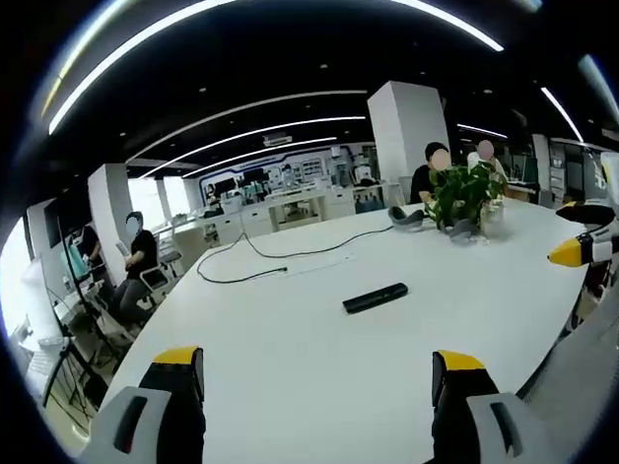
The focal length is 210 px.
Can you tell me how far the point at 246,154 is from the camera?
16.838 feet

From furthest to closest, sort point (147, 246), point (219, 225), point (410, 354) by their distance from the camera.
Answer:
point (219, 225) → point (147, 246) → point (410, 354)

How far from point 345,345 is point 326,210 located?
2.609 m

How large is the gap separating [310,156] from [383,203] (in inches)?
107.00

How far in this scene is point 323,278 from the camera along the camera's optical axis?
565 mm

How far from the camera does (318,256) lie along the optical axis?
72.3cm

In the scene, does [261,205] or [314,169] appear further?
[314,169]

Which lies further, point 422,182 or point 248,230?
point 248,230

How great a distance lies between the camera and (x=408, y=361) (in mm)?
246

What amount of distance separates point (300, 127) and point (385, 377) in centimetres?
566.7

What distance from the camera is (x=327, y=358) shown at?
0.967 feet

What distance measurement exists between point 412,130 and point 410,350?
3.274m

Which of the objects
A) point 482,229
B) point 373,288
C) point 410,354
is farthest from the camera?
point 482,229

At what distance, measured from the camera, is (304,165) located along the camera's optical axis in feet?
16.680

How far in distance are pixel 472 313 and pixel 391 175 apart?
3417 millimetres

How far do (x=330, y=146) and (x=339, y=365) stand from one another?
553.0 cm

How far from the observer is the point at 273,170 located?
507.4cm

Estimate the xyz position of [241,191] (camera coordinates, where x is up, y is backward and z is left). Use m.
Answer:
(1.002, -4.857, 1.651)

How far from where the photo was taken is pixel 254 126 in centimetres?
419.9

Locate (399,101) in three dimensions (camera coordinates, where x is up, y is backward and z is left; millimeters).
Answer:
(2019, -2507, -1329)

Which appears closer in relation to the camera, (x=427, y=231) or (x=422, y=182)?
(x=427, y=231)

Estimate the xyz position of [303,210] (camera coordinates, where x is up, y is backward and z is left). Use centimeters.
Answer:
(37.3, -358.6, 11.1)

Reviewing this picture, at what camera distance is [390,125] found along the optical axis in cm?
287.3
